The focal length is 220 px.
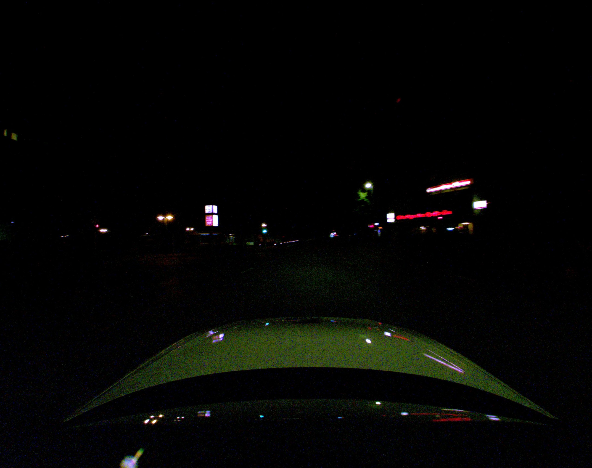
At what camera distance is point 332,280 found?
25.2ft

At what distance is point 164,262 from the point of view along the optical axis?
16.0 meters

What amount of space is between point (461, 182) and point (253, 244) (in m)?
33.0

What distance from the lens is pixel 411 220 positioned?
30.5 metres

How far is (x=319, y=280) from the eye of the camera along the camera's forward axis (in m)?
7.55

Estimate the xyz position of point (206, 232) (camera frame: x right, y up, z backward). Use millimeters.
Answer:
(-19673, 55, -46600)

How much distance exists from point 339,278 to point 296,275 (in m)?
1.78

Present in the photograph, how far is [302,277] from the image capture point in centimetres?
813

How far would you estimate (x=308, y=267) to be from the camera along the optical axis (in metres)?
11.0

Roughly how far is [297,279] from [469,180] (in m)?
26.3

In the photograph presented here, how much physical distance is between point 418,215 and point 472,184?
6.84 metres

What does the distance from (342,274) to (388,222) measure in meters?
34.0

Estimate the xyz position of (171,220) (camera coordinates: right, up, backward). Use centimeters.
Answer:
(-1376, 127, -2364)

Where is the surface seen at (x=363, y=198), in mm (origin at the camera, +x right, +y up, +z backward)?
(8826, 4747, -30962)

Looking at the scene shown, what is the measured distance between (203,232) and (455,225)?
44085 mm

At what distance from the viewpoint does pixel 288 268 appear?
10.7m

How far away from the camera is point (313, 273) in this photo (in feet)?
29.7

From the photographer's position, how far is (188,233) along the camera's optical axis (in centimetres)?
4559
